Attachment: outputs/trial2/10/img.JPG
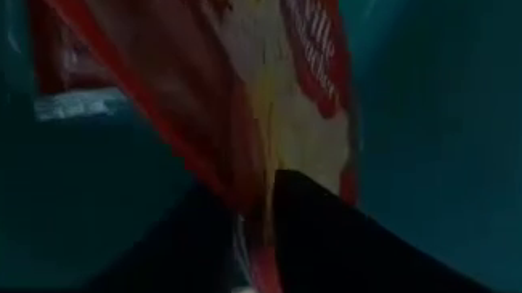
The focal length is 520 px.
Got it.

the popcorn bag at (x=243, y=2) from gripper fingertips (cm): 4.0
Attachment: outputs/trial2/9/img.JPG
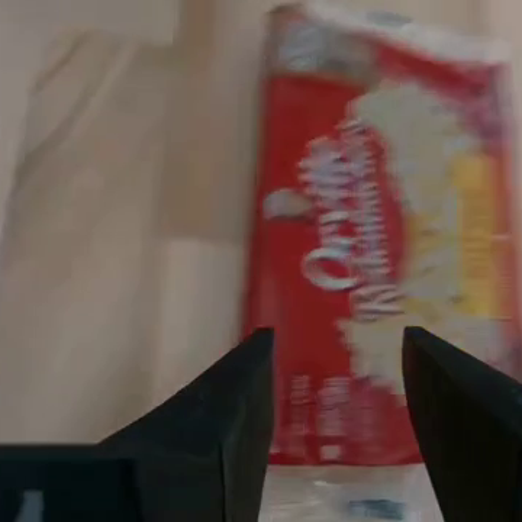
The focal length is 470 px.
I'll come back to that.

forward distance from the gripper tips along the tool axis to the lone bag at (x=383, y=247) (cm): 5.4
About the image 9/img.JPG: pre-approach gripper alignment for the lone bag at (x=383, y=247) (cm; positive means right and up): 1.7, 0.5
